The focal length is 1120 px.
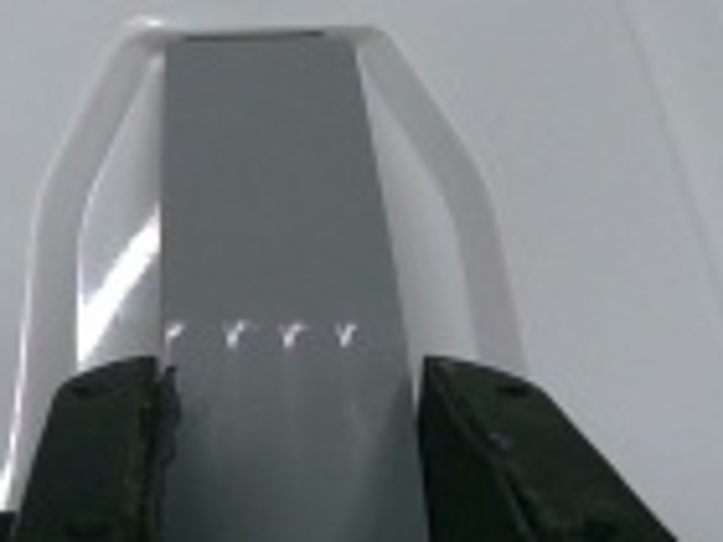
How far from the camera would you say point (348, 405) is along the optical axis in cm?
11.8

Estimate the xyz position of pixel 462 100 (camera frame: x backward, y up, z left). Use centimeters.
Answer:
(-20.7, 2.9, -1.7)

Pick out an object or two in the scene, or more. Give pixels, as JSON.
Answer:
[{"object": "flat grey handle", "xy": [276, 193]}]

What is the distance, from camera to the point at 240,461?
111 millimetres

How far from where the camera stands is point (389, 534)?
0.106 metres

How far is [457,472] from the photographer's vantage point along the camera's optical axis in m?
0.096

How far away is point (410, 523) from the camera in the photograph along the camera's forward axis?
0.108 meters

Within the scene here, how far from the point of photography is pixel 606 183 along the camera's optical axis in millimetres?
200

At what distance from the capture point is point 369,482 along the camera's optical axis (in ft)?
0.363

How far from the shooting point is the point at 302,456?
0.112 m
